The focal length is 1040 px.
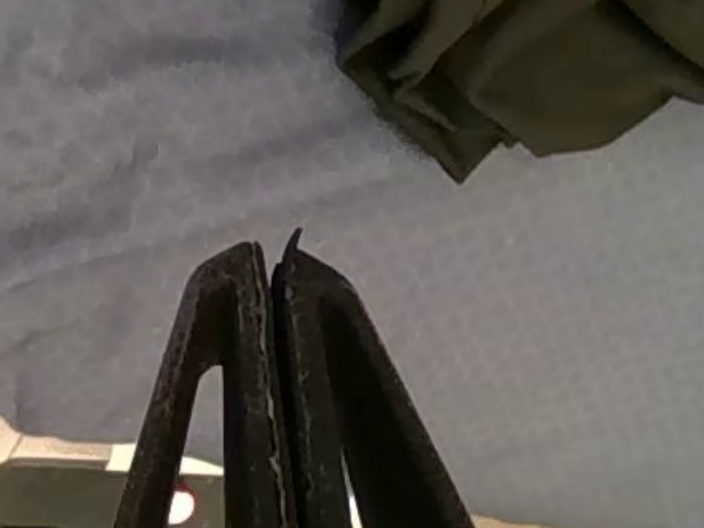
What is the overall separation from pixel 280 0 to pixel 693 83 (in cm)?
11.1

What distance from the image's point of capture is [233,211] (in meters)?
0.263

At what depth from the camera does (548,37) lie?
265 mm

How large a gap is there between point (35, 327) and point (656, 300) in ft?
0.649

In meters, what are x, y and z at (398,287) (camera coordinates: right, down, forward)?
(0.012, 0.007, 0.307)

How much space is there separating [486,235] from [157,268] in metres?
0.098

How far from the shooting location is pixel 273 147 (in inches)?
10.36

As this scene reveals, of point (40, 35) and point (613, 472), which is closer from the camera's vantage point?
point (40, 35)

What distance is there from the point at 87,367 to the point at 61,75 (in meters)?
0.089

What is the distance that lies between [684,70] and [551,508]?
182 mm

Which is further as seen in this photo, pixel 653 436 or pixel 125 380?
pixel 653 436

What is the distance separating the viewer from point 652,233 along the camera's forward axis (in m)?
0.336

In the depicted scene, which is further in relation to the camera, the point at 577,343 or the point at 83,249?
the point at 577,343

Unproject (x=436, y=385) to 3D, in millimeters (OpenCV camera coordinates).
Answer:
(25, 38, 334)

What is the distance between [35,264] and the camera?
0.249 meters

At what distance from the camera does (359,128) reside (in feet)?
0.895

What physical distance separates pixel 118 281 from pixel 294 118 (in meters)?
0.061

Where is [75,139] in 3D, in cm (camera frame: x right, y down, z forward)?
(-6.6, -3.0, 24.1)

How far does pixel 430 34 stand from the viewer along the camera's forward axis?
0.244m

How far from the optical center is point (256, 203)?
265 millimetres

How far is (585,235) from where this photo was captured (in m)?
0.325
